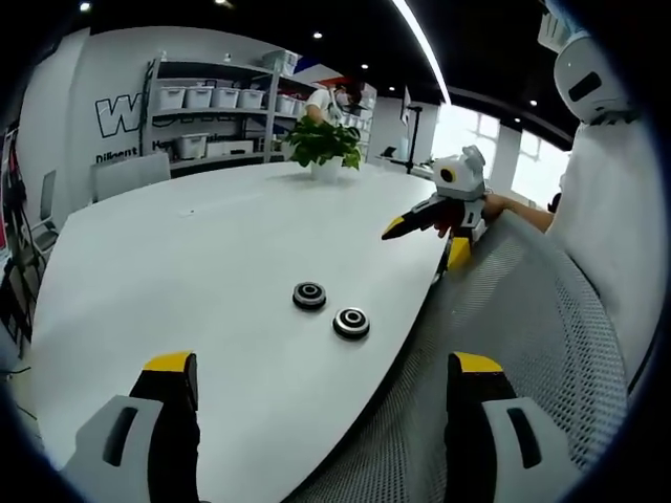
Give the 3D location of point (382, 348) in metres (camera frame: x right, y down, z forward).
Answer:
(0.059, 0.109, 0.243)

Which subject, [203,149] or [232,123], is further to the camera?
[232,123]

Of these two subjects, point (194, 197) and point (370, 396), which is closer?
point (370, 396)

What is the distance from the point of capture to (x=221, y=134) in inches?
90.94

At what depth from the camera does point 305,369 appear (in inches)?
8.20

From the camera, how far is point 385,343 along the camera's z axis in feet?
0.82

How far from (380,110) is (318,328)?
585.9 cm

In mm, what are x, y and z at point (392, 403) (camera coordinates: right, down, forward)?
(62, 151, 186)

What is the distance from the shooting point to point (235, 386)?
0.17 meters

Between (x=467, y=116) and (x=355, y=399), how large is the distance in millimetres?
5956

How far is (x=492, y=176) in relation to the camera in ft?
13.12

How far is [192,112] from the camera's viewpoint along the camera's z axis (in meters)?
1.48

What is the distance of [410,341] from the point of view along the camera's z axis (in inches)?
11.12

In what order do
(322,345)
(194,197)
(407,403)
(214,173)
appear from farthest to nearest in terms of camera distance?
1. (214,173)
2. (194,197)
3. (322,345)
4. (407,403)

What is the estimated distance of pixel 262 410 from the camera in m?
0.16

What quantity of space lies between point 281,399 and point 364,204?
669mm

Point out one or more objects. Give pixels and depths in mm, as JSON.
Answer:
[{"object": "potted plant", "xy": [324, 148], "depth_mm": 889}]

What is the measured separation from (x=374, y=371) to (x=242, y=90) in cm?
265.0
